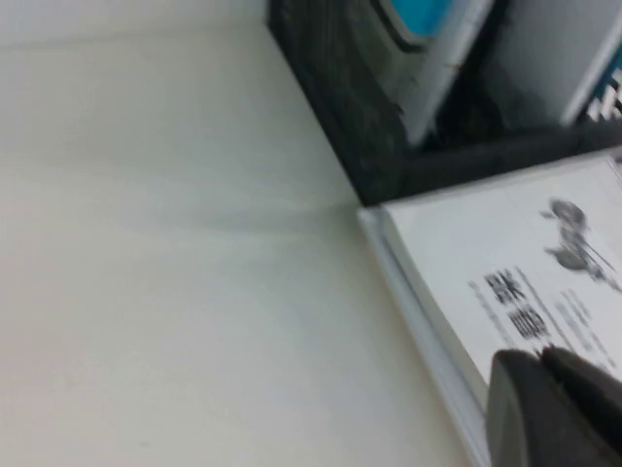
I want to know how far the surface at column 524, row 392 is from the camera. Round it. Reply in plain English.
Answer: I'd estimate 0.09 metres.
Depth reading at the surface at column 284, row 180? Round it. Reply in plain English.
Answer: I'd say 0.53 metres.
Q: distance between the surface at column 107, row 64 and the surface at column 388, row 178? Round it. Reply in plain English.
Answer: I get 0.30 metres.
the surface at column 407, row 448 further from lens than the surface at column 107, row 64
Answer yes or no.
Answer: no
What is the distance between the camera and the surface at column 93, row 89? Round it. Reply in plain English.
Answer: Estimated at 0.55 metres.
